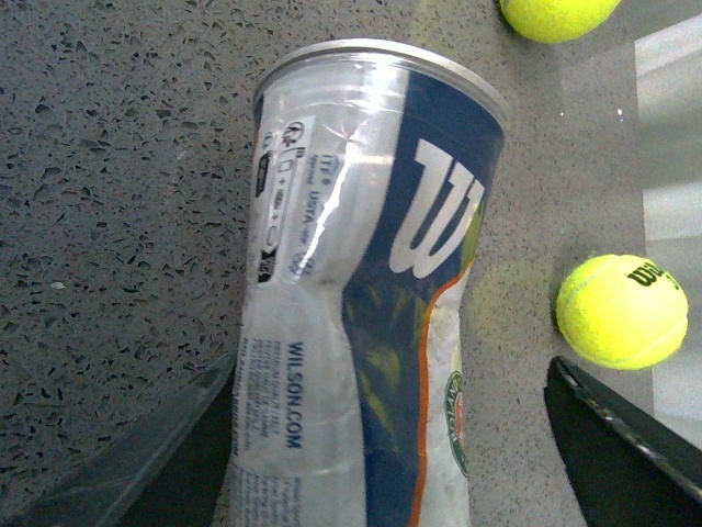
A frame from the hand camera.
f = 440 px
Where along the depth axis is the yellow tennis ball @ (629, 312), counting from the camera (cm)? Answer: 22.8
